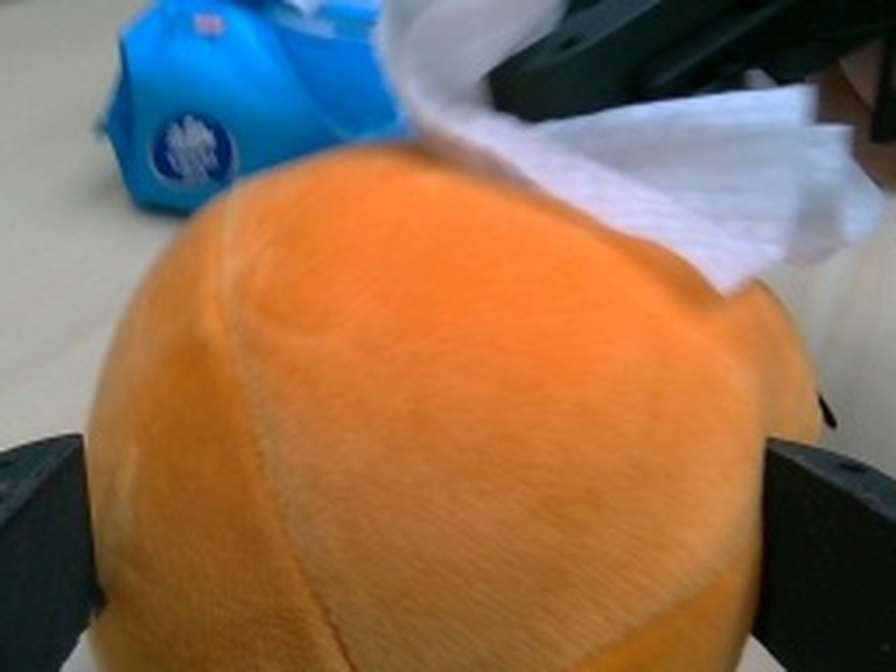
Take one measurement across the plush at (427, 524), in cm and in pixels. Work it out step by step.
Actual size ≈ 8.0 cm
Endpoints: (97, 403), (744, 640)
Apparent size = sqrt((744 - 97)^2 + (640 - 403)^2) = 689 px
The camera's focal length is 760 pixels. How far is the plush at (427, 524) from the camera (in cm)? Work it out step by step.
Distance from the camera = focal length * actual size / apparent size = 760 * 8.0 / 689 = 8.8 cm
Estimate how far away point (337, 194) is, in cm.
10.5
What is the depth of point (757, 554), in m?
0.086
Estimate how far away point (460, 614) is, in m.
0.082
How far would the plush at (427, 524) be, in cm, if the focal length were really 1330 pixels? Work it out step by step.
Distance from the camera = focal length * actual size / apparent size = 1330 * 8.0 / 689 = 15.4 cm
